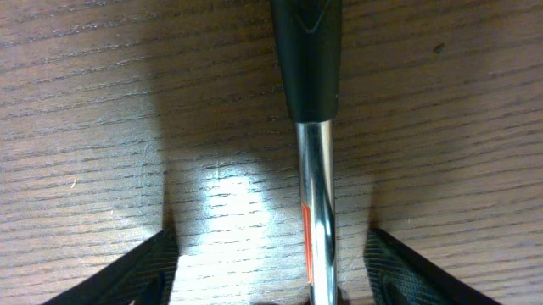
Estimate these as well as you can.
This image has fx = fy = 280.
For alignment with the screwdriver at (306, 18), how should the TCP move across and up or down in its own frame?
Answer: Translate 8 millimetres to the right and 73 millimetres up.
